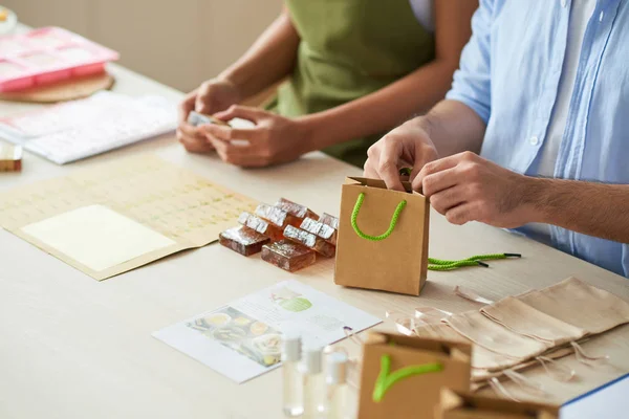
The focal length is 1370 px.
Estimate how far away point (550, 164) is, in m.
1.71
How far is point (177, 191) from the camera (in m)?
1.76
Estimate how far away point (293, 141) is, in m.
1.86
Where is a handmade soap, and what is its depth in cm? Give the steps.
Location: (288, 255)
Edges: (262, 251), (316, 259)
Size in the image = √((316 − 262)² + (259 − 251)²) = 55 px
Actual size ≈ 6.2 cm
Depth = focal length × actual size / size in the image = 1370 × 6.2 / 55 = 154.4 cm
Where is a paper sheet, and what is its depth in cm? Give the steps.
Location: (262, 329)
Edges: (159, 339), (377, 318)
Size in the image = √((377 − 159)² + (339 − 318)²) = 219 px
Actual size ≈ 22.9 cm
Depth = focal length × actual size / size in the image = 1370 × 22.9 / 219 = 143.3 cm
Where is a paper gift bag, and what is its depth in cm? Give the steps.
Location: (382, 238)
Edges: (371, 179), (391, 291)
Size in the image = √((391 − 371)² + (291 − 179)²) = 114 px
Actual size ≈ 12.3 cm
Depth = focal length × actual size / size in the image = 1370 × 12.3 / 114 = 147.8 cm
